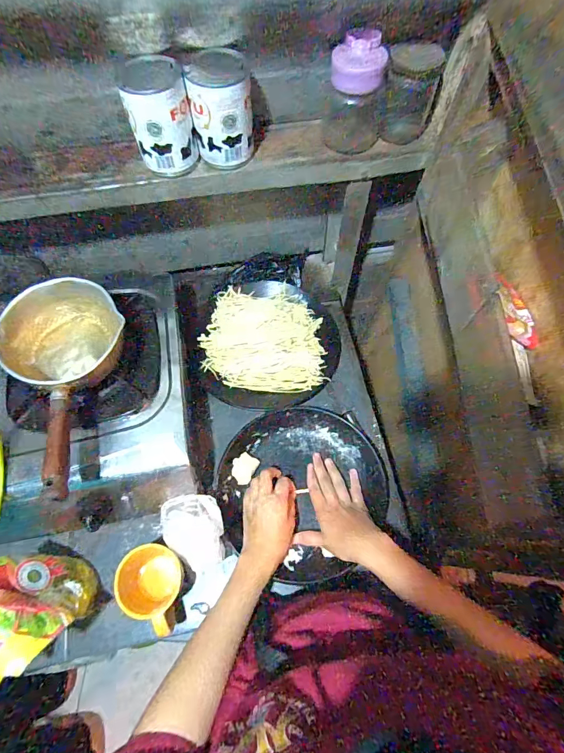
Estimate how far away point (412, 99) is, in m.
0.461
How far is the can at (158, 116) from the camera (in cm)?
46.9
